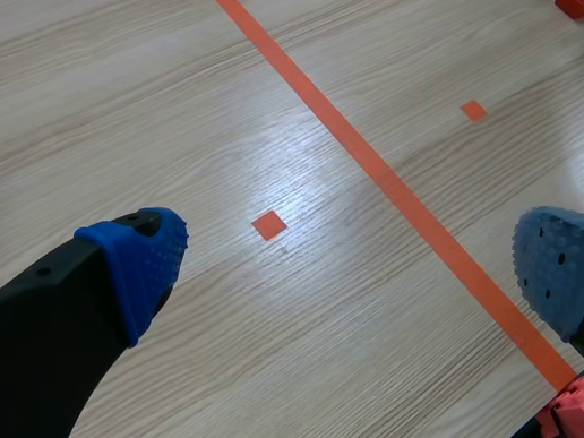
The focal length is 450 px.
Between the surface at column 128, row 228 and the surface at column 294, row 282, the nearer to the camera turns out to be the surface at column 128, row 228.
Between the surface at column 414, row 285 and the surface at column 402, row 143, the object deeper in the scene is the surface at column 402, row 143.
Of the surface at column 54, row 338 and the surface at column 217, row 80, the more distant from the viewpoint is the surface at column 217, row 80.
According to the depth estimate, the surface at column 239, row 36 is 44.6 cm from the camera.
